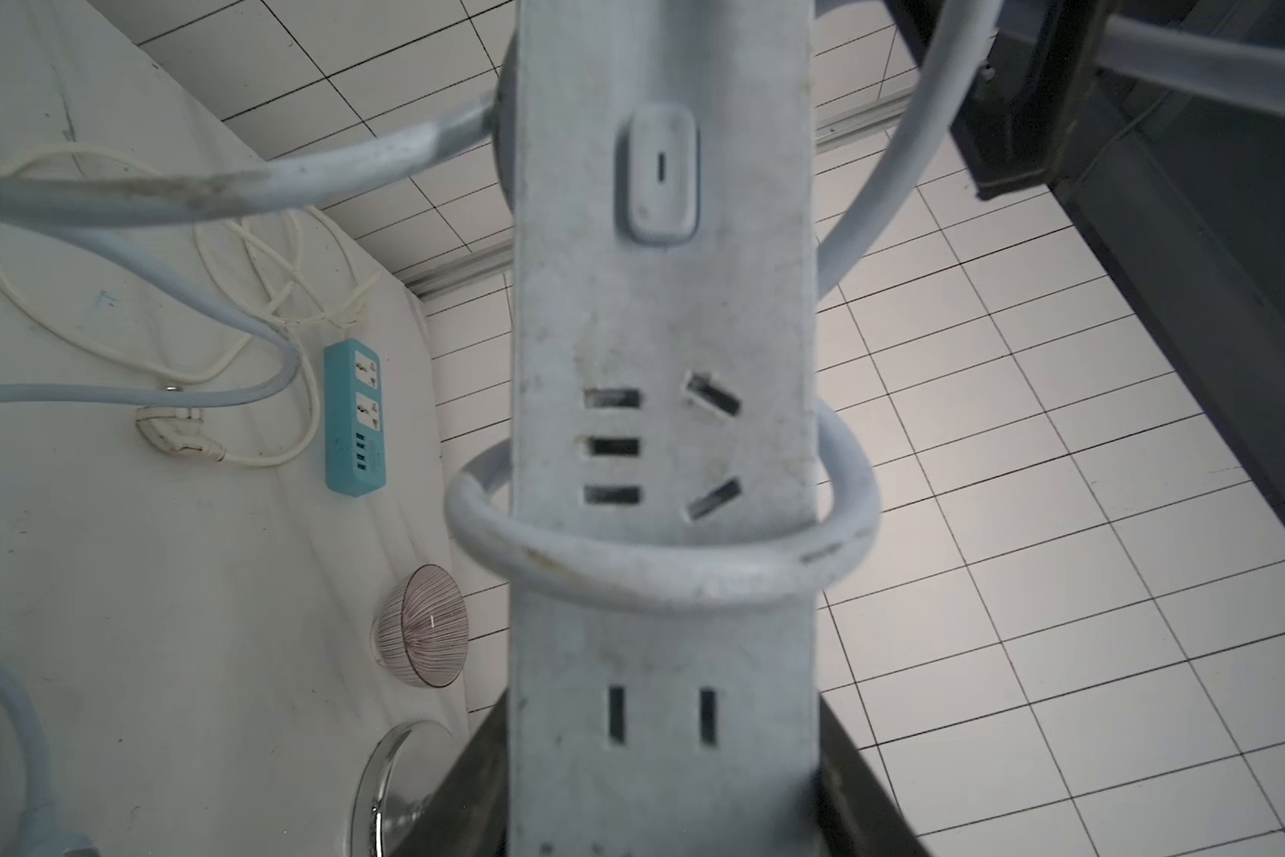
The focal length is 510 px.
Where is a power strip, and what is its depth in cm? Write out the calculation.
Position in the image: (348, 361)
Edge pixels: (350, 339), (356, 496)
Apparent span = √((356 - 350)² + (496 - 339)²) = 157 px
Physical span ≈ 16.0 cm
Depth = focal length × physical span / apparent span = 510 × 16.0 / 157 = 52.0 cm
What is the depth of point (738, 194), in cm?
8.1
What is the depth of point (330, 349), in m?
0.55
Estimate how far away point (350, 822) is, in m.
0.42
